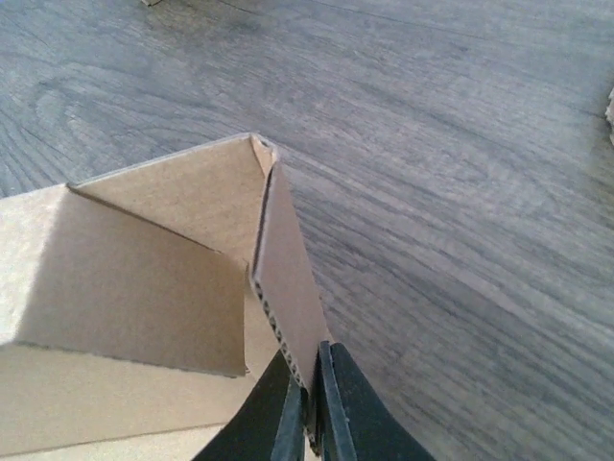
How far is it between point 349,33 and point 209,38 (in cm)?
12.0

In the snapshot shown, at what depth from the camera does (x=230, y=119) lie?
258mm

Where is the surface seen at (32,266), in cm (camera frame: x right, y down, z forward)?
(-5.7, 0.7, 7.7)

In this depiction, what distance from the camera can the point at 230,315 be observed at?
0.120 meters

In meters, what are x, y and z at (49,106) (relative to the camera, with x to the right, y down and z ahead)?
(-0.215, -0.104, 0.311)

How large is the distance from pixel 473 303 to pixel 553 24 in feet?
0.667

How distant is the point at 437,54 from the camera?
250 mm

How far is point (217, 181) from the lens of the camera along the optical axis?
3.84 inches

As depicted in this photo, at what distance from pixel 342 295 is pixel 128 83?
25.6 centimetres

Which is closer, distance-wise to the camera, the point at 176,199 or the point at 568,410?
the point at 176,199

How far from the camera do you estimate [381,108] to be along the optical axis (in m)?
0.236

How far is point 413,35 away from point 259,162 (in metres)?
0.228

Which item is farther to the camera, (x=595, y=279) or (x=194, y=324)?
(x=595, y=279)

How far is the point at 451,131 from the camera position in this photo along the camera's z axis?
216mm

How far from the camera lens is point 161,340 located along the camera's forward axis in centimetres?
9.6

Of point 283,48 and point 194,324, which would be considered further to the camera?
point 283,48

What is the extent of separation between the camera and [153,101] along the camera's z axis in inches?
11.25
